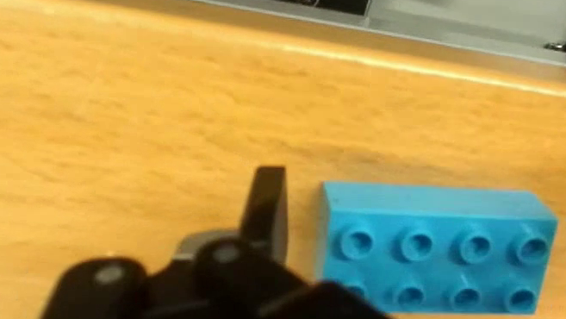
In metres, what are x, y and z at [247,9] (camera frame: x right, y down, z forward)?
(-0.011, -0.048, 0.205)

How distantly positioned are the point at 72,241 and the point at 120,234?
0.54 inches

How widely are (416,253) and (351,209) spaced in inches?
0.93

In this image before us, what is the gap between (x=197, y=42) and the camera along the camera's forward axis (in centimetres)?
17.6

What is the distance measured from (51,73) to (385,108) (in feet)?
0.305

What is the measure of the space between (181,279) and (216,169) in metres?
0.075

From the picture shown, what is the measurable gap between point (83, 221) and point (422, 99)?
0.350 feet

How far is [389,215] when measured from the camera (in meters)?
0.177

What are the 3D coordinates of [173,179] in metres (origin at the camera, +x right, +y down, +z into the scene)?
(-0.032, 0.006, 0.190)

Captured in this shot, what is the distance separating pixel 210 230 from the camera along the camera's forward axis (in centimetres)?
19.4

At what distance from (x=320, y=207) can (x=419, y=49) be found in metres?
0.058

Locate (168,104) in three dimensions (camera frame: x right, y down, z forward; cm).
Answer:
(-3.2, -1.5, 18.1)

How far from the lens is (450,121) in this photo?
19.0cm

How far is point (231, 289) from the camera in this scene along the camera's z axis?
0.345 ft

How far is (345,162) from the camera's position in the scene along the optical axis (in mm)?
192

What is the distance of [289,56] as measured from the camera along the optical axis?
7.03 inches

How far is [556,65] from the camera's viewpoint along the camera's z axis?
0.719 feet

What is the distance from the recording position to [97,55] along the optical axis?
0.175 m
